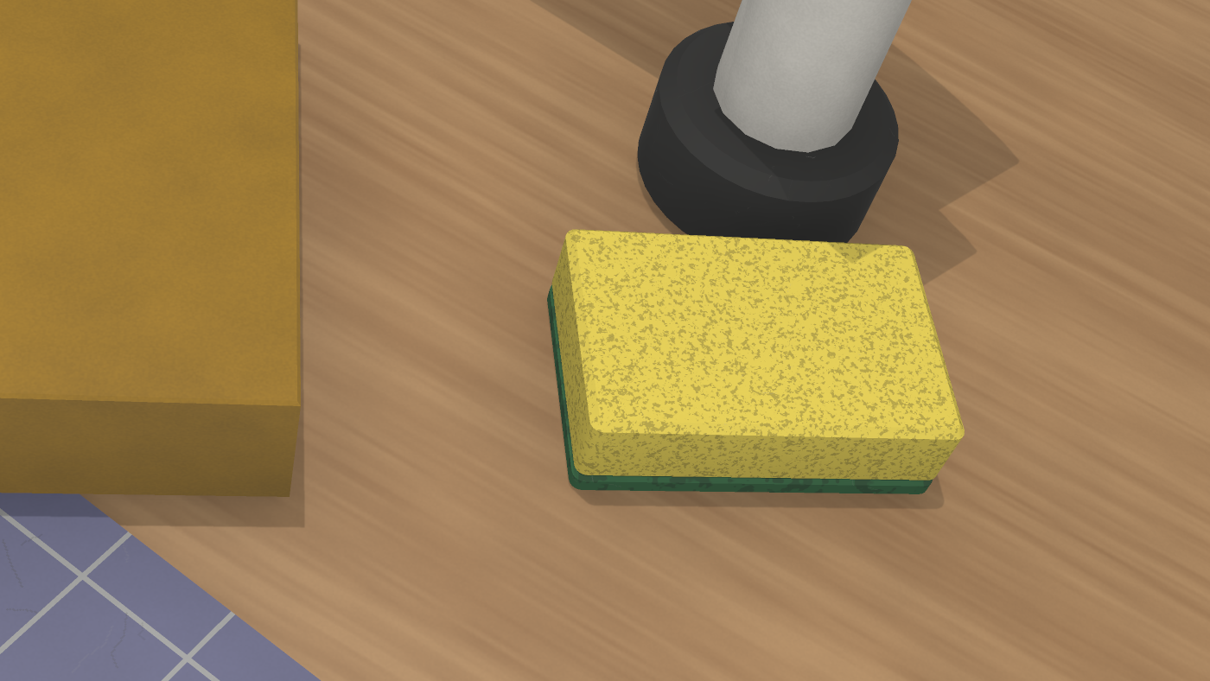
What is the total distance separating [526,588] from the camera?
1.319 ft

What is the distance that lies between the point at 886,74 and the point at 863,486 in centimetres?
16.4

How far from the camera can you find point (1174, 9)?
596mm

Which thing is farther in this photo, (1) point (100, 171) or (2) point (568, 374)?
(2) point (568, 374)

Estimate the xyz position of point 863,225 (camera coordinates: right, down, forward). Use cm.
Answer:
(7.6, -3.4, 49.9)

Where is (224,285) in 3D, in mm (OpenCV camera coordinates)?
(-86, -12, 383)

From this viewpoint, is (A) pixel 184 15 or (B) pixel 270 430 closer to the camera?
(B) pixel 270 430

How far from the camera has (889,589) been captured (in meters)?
0.424

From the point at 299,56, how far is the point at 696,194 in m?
0.124

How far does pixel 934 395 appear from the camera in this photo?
42.7cm

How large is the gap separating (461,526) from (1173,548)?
0.192 m

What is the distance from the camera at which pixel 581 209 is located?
1.570 ft

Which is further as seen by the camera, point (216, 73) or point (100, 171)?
point (216, 73)

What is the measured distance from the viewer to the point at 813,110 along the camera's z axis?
448 millimetres

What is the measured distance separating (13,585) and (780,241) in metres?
0.208

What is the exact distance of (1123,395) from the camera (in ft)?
1.575

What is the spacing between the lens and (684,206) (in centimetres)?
47.0
